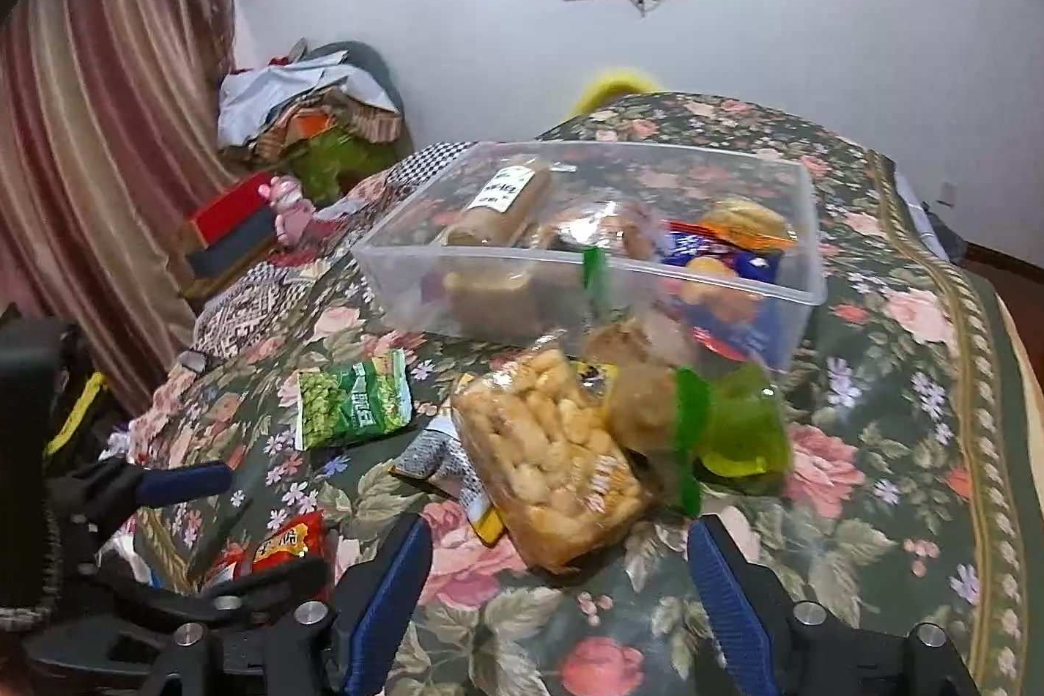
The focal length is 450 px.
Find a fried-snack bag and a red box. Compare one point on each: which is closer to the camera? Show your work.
Fried-snack bag: at (556, 453), depth ≈ 16.0 cm
Red box: at (226, 219), depth ≈ 86.5 cm
Compare the depths: 16.0 < 86.5
Closer: fried-snack bag
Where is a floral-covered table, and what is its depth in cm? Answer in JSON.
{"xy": [900, 439], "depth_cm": 18.8}
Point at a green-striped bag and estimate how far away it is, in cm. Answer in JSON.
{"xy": [688, 417], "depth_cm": 14.3}
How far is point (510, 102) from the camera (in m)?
1.395
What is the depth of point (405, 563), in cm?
9.7
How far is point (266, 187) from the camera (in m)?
0.897
